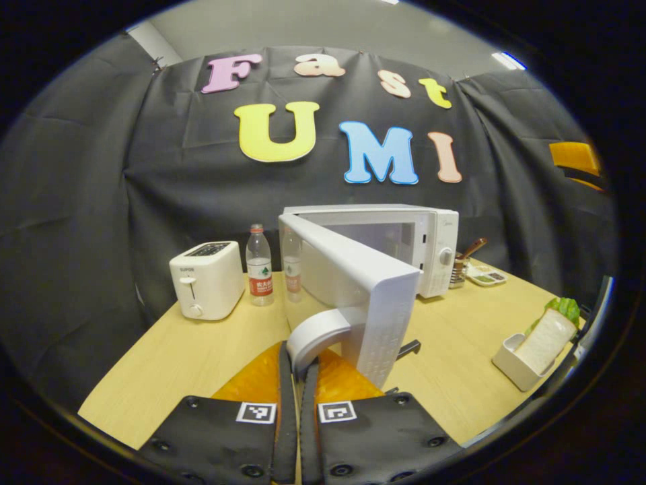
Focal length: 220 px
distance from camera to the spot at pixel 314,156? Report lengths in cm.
78.1 cm.
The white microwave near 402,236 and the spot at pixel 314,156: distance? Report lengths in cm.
49.0 cm.
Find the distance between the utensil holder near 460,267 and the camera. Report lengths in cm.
58.5 cm.
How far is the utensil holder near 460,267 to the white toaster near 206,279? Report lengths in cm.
72.0 cm.
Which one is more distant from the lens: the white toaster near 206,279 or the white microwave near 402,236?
The white microwave.
